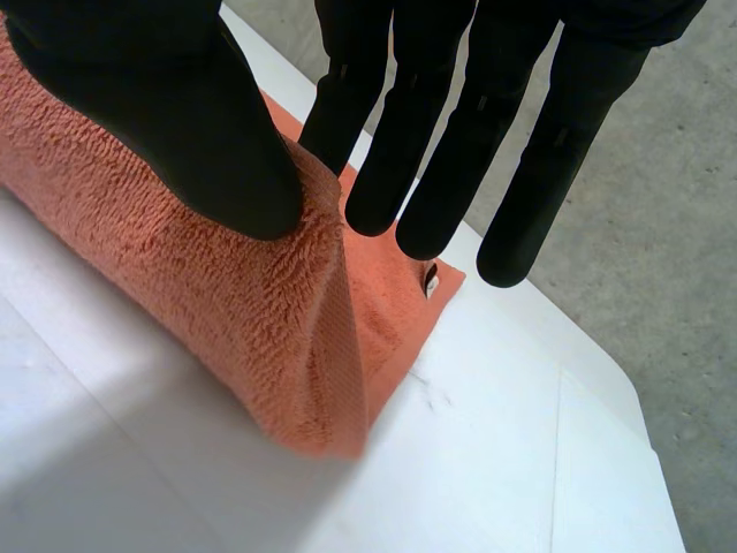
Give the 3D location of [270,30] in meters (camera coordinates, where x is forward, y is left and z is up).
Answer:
(0.678, 0.142, 0.364)

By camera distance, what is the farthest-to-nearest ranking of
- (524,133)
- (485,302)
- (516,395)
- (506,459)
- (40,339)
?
(524,133) > (485,302) > (516,395) > (506,459) > (40,339)

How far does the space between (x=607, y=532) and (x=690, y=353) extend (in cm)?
38.6

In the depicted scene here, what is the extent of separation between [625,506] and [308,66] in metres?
0.647

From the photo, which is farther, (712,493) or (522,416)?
(712,493)

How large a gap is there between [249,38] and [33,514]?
647 mm

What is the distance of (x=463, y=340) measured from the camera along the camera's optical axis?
354 millimetres

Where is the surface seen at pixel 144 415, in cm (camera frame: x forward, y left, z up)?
(16.2, 7.9, -5.1)

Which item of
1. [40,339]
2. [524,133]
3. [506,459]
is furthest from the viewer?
[524,133]

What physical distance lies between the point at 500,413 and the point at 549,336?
0.725ft

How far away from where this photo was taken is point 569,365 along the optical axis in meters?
0.468

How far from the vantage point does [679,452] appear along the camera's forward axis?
599 millimetres

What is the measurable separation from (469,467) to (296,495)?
0.370ft

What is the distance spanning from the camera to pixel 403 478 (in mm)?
214

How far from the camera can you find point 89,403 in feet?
0.503

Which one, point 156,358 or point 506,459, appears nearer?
point 156,358

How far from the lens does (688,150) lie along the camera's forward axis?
1.683 feet

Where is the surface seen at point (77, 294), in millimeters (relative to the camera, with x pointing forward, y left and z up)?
(180, 114, -9)

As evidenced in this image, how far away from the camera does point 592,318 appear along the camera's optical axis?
0.602m

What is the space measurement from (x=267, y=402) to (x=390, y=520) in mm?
83

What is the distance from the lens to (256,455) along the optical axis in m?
0.177

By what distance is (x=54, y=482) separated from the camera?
0.432 feet

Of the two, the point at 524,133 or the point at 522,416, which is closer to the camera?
the point at 522,416
